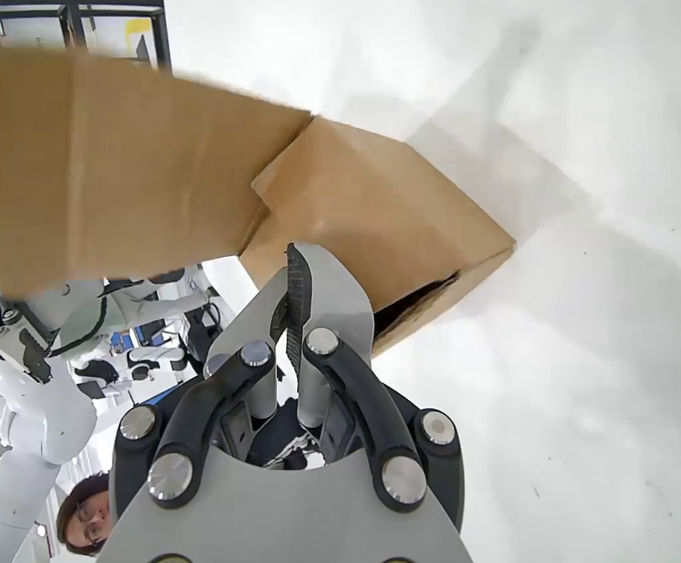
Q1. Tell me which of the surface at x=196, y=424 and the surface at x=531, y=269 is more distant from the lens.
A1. I think the surface at x=531, y=269.

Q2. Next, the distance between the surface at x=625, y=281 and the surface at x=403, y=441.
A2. It's about 12.3 cm.

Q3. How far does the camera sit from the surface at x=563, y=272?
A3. It's about 14.6 cm away.

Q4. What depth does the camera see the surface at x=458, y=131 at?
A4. Its depth is about 15.4 cm.

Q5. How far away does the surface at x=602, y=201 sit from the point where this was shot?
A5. It's roughly 12.5 cm from the lens.

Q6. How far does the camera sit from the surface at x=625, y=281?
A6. Its depth is about 12.9 cm.

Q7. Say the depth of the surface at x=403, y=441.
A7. The surface at x=403, y=441 sits about 6.5 cm away.

